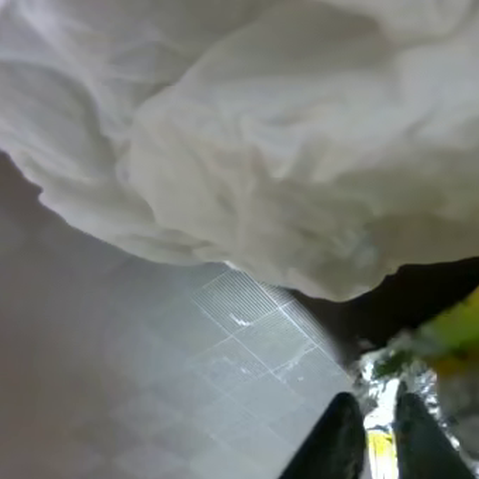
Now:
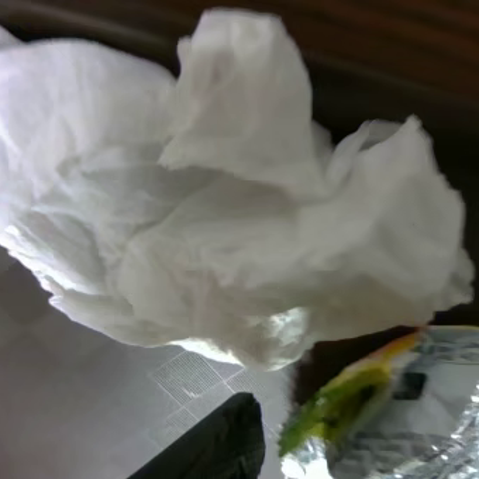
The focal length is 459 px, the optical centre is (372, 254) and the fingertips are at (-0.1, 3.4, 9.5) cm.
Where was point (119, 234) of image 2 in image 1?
[121, 99]
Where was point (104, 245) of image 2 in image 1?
[106, 118]
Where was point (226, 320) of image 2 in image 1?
[278, 232]
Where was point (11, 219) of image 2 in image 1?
out of view
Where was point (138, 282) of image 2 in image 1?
[155, 173]
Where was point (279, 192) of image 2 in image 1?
[372, 25]
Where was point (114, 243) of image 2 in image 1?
[118, 113]
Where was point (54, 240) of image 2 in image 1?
[24, 103]
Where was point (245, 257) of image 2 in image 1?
[312, 131]
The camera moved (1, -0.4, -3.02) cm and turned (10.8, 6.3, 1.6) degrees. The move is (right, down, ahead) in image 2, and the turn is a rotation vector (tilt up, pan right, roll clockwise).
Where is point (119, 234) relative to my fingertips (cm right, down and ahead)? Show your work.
In image 1: (121, 99)
Lens distortion: small
Without the rotation = (121, 99) rotated by (-10.8, -6.3, -1.6) degrees = (61, 191)
Disparity in x = 61 - 119 = -58 px
Pixels from centre = 61 - 372 = -311 px
Depth = (focal length * move right - pixels from centre * move ahead) / disparity = (459 * 1 - (-311) * (-3.02)) / (-58) = (459 - 939.22) / (-58) = -480.22 / (-58) = 8.3 cm
Right of the camera = (x - centre x) * depth / focal length = (119 - 372) * 8.3 / 459 = -4.6 cm
Down from the camera = (y - centre y) * depth / focal length = (234 - 254) * 8.3 / 459 = -0.4 cm
Offset = (right, down, depth) - fingertips = (-4.6, -0.4, 8.3) - (-0.1, 3.4, 9.5) = (-4.5, -3.8, -1.2) cm
Would the fingertips close on that exact spot? no
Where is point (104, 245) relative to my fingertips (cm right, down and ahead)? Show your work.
In image 1: (106, 118)
Lens distortion: small
Without the rotation = (106, 118) rotated by (-10.8, -6.3, -1.6) degrees = (43, 210)
Disparity in x = 43 - 104 = -61 px
Pixels from centre = 43 - 372 = -329 px
Depth = (focal length * move right - pixels from centre * move ahead) / disparity = (459 * 1 - (-329) * (-3.02)) / (-61) = (459 - 993.58) / (-61) = -534.58 / (-61) = 8.8 cm
Right of the camera = (x - centre x) * depth / focal length = (104 - 372) * 8.8 / 459 = -5.1 cm
Down from the camera = (y - centre y) * depth / focal length = (245 - 254) * 8.8 / 459 = -0.2 cm
Offset = (right, down, depth) - fingertips = (-5.1, -0.2, 8.8) - (-0.1, 3.4, 9.5) = (-5.0, -3.6, -0.7) cm
Would the fingertips close on that exact spot? no
